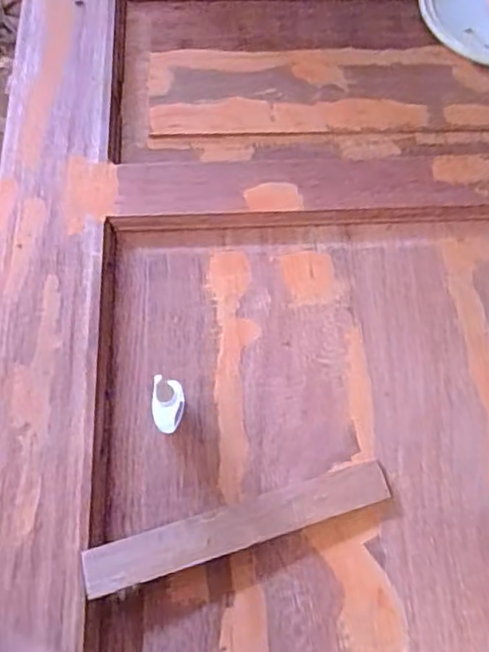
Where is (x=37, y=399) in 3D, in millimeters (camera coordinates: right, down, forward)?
(-168, 59, 525)

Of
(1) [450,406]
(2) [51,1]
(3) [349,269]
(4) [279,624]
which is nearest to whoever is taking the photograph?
(4) [279,624]

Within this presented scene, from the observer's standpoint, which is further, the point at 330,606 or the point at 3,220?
the point at 3,220

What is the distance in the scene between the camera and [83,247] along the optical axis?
57.6cm

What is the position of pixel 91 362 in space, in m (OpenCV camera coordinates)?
(-0.129, 0.030, 0.543)

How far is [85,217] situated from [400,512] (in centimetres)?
37.4

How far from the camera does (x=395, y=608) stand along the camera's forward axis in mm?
478

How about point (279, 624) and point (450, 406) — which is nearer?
point (279, 624)

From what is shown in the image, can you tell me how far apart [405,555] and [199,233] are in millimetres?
327

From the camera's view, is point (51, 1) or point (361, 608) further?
point (51, 1)

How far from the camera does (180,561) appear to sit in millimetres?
474

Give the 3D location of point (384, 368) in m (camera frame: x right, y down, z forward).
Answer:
(0.119, 0.036, 0.541)

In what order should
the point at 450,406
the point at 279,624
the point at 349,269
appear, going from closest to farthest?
1. the point at 279,624
2. the point at 450,406
3. the point at 349,269

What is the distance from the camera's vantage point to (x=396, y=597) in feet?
1.578

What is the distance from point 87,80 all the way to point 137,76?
53mm

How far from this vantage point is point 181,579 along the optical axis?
1.582ft

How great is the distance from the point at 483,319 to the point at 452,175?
0.157m

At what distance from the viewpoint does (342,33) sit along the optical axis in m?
0.694

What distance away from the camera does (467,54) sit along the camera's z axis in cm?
69.4

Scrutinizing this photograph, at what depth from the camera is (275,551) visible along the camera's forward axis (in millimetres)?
488

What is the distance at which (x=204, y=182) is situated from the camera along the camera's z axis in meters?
0.612

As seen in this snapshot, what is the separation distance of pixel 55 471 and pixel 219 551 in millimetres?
140

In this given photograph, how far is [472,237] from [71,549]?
0.440 metres
